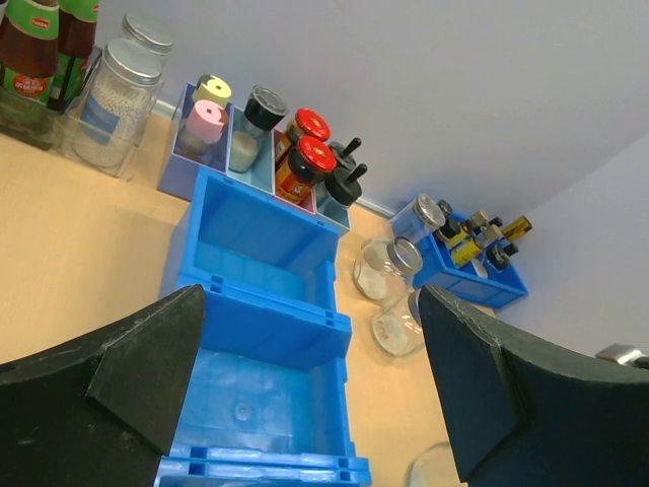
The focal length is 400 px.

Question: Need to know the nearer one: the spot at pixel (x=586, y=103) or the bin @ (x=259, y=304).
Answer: the bin @ (x=259, y=304)

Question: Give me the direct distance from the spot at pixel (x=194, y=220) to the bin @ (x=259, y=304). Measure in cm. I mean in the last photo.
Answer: 10.8 centimeters

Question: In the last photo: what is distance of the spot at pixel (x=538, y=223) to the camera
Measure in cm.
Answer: 97.3 centimeters

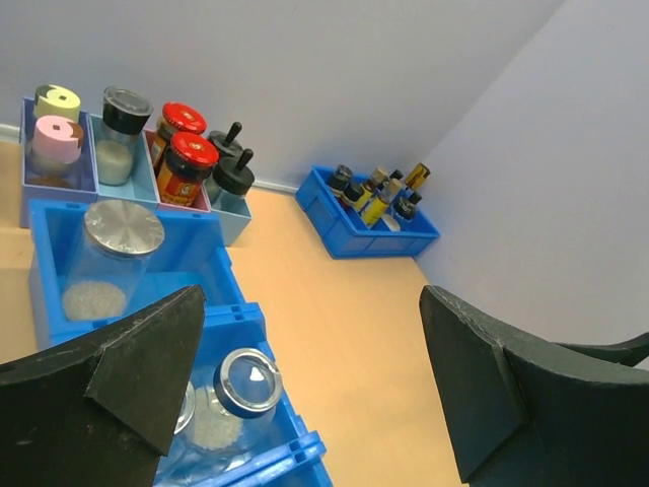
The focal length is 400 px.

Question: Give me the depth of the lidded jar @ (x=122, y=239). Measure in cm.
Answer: 34.7 centimeters

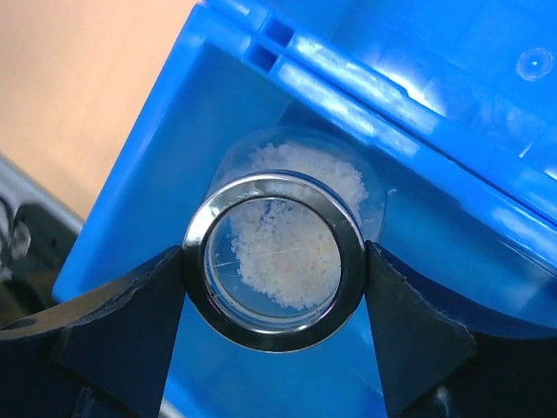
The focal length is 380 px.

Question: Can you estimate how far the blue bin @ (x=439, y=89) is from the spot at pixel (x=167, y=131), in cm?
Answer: 16.0 centimeters

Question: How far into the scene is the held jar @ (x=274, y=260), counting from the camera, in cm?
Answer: 14.2 centimeters

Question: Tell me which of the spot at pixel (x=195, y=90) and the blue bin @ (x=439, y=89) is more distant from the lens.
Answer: the blue bin @ (x=439, y=89)

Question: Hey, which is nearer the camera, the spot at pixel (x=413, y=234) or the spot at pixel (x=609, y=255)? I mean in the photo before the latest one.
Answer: the spot at pixel (x=609, y=255)

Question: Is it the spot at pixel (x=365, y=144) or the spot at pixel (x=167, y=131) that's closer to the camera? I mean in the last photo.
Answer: the spot at pixel (x=365, y=144)

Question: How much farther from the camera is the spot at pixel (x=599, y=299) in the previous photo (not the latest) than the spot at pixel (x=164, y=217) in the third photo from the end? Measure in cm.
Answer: 23.8 centimeters

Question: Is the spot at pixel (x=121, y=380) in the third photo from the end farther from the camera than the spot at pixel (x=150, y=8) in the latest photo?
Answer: nope

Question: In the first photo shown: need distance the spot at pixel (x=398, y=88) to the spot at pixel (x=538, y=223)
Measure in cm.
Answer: 53.9 centimeters

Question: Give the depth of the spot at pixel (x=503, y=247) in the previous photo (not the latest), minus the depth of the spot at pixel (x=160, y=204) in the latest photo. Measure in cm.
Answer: 70.5 centimeters

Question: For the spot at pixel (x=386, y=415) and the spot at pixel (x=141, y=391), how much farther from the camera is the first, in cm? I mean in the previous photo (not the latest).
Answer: 50.5 centimeters

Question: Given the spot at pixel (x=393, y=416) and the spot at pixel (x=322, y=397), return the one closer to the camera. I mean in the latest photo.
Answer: the spot at pixel (x=393, y=416)

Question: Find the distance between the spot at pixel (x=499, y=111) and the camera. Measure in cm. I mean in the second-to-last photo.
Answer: 90.8 centimeters

